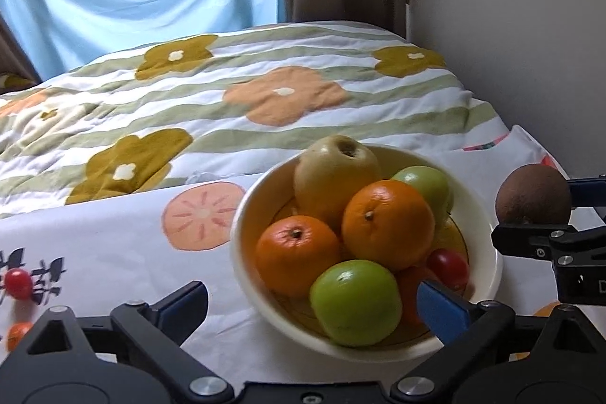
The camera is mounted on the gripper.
### Does the green fruit @ (355, 308) have a width smaller than 10 centimetres? True or false?
true

### Taking the yellow pear as the reference point, is the brown kiwi to the right or to the left in the picture?
right

### Which way across the photo must the yellow pear be dragged so that it reaches the red cherry tomato @ (18, 284)? Answer right or left.
left

### Quick one: is the brown kiwi closer to the lens than the yellow pear, or farther?
closer

### Which direction in the image, down or up, should the red cherry tomato @ (18, 284) be moved toward the brown kiwi?
up

### The green fruit @ (355, 308): which way does the red cherry tomato @ (18, 284) have to move to get there, right or left?
right

### If the red cherry tomato @ (18, 284) were slid to the yellow pear, which way would it move in the image, down or up?
up

